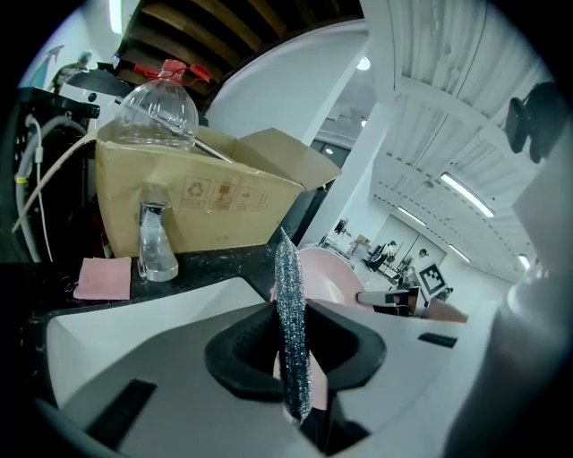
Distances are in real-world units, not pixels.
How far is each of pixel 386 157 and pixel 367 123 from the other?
180.8cm

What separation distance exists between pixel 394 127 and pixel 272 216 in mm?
2644

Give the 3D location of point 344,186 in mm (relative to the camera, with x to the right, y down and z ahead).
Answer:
(609, -489, 1371)

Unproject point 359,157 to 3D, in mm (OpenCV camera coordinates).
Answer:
(781, -809, 1277)

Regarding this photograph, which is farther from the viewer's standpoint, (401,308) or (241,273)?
(241,273)

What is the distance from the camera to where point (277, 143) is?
2.151ft

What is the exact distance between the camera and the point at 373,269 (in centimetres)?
445.5

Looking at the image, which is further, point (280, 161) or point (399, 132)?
point (399, 132)

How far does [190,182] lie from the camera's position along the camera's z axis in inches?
8.49

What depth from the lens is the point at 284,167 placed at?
0.56 meters

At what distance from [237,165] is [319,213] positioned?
1329 millimetres

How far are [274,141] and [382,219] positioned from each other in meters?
5.50

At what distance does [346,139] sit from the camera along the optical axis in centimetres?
404.4

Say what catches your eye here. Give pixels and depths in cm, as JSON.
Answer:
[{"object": "scrubber", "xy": [291, 332], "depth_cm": 7.9}, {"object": "plate", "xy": [324, 278], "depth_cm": 24.0}]

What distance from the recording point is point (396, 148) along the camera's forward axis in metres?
1.96

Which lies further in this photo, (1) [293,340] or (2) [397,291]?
(2) [397,291]

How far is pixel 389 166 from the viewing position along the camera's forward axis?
264.0 cm

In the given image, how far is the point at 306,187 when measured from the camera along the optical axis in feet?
1.67
